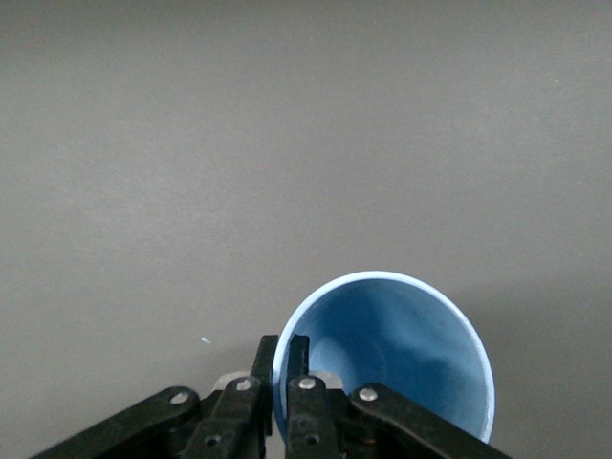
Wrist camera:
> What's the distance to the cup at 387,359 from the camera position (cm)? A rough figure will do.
20
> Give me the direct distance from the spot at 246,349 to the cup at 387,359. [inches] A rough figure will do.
6
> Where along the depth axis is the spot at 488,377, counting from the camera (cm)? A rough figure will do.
13
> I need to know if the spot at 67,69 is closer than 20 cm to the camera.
Nope
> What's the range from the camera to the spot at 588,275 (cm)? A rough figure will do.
30
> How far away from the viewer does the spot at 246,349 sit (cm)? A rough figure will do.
30
